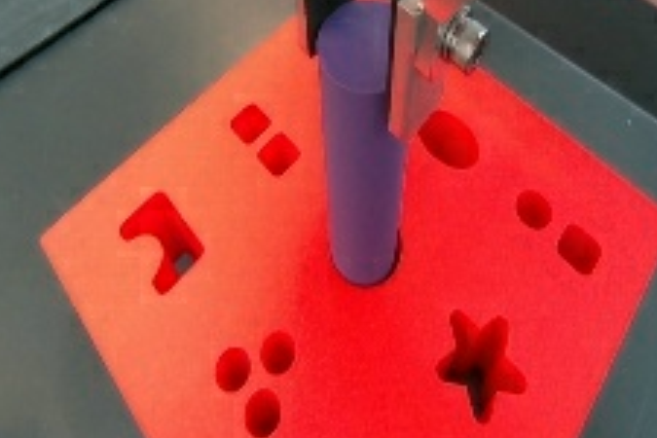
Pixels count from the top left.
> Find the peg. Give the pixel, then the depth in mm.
(357, 170), 159 mm
